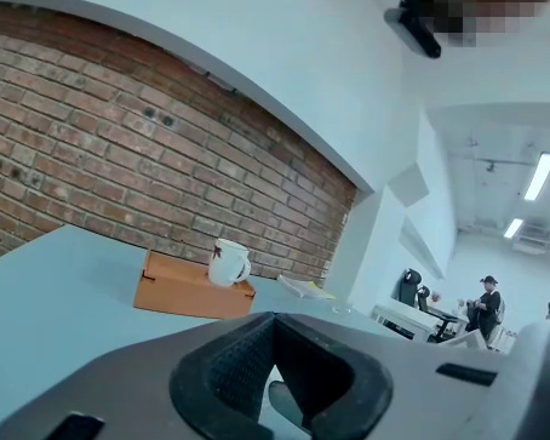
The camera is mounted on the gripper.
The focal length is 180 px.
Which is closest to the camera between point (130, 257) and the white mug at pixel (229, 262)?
The white mug at pixel (229, 262) is in front.
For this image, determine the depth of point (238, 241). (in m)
Depth: 0.728 metres.
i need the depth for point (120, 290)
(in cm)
That's 27.6 centimetres.
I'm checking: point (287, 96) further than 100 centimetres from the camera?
No.
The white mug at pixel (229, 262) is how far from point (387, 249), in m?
1.081 metres
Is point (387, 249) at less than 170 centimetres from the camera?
Yes.
